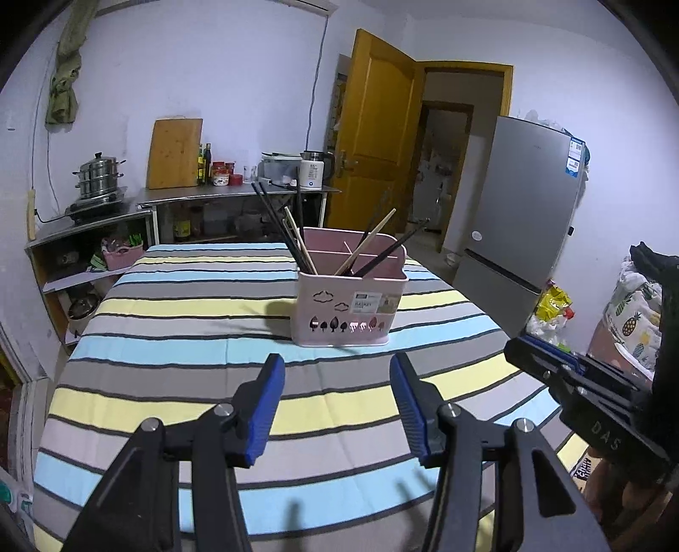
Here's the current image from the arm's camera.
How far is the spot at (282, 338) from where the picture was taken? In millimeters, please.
360mm
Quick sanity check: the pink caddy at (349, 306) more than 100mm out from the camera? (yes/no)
Yes
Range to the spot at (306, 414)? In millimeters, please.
260mm
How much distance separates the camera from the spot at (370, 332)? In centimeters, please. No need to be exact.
37cm
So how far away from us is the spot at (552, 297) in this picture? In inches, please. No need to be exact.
42in
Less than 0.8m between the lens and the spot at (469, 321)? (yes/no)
Yes
